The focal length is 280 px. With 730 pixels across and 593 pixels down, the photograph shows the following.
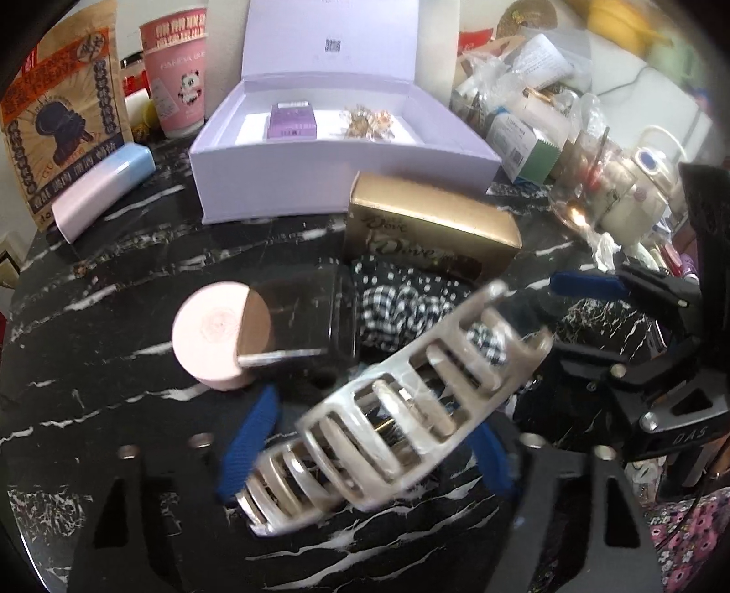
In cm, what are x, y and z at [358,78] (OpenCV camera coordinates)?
(-0.7, -29.6, 27.1)

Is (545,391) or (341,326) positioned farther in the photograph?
(545,391)

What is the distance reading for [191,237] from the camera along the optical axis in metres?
0.168

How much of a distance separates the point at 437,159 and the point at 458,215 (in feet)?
0.192

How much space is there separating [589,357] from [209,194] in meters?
0.234

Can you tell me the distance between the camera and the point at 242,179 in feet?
0.513

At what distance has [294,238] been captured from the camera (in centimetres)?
17.9

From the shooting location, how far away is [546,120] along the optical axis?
22.9 cm

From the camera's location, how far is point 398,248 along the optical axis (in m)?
0.157

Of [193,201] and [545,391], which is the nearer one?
[545,391]

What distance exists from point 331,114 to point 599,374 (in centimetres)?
37.9

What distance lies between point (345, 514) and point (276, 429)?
5.1 centimetres

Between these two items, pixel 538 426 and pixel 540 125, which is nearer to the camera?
pixel 538 426

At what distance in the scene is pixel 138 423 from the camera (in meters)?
0.102

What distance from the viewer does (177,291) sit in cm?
14.5

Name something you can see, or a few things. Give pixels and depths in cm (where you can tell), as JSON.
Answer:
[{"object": "gold hair clip", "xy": [367, 121], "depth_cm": 24.3}, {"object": "purple card box", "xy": [292, 121], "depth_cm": 24.4}, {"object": "pink-capped dark bottle", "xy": [256, 333], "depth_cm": 10.9}, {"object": "open lilac gift box", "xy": [329, 151], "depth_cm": 15.4}, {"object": "pink-blue case", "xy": [103, 192]}, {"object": "black marble table", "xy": [114, 283]}]

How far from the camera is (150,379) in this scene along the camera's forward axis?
4.55 inches

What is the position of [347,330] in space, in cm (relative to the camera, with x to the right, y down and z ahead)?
(-0.6, 0.9, 11.1)
